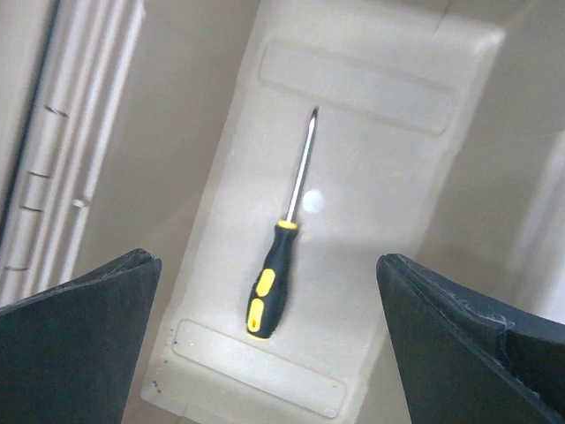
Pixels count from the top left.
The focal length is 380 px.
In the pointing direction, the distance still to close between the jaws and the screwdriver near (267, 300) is 6.8 centimetres.
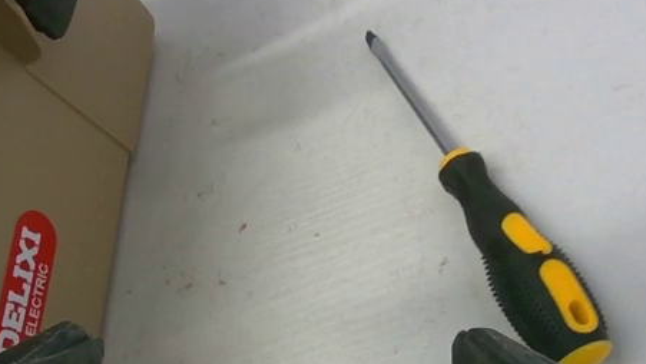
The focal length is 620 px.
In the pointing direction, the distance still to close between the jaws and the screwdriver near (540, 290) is 4.9 centimetres.
